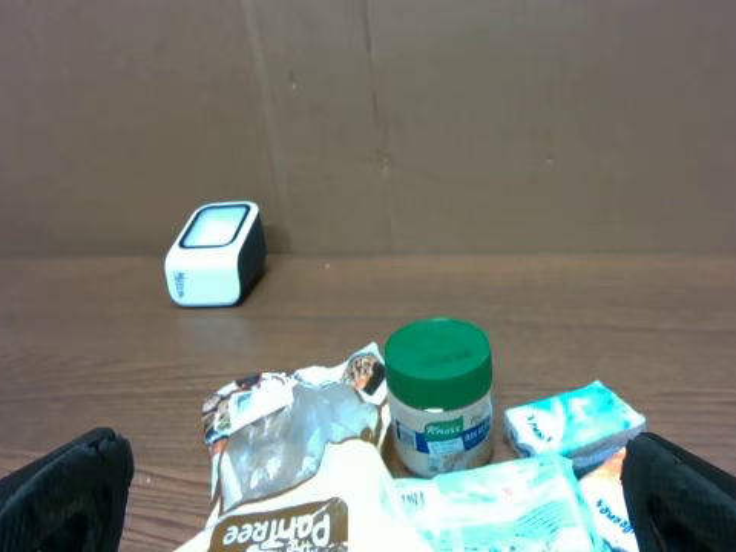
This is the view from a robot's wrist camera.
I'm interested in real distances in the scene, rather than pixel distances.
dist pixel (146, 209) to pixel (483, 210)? Approx. 19.6 inches.
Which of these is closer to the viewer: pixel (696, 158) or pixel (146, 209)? Pixel (696, 158).
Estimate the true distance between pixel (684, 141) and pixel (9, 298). Approx. 33.9 inches.
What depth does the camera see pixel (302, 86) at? Approx. 23.7 inches.
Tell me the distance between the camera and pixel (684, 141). Approx. 20.0 inches.
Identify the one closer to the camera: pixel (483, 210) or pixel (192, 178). Pixel (483, 210).
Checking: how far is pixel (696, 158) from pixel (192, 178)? Approx. 24.7 inches.
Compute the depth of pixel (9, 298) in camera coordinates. Approx. 27.2 inches.
